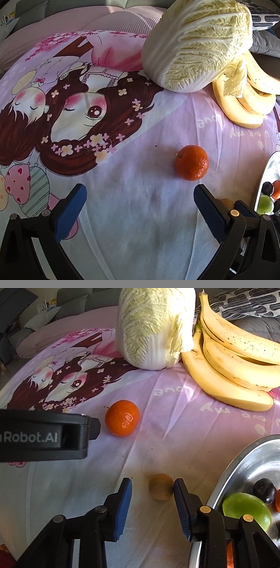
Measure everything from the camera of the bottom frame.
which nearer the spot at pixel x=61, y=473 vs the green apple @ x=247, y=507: green apple @ x=247, y=507
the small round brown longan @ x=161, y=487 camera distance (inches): 4.6
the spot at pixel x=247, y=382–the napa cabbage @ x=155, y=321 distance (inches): 5.4
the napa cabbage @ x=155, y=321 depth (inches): 5.3
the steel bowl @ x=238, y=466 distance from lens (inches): 4.0
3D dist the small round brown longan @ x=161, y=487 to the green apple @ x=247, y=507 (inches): 3.1
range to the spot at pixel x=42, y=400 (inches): 9.3
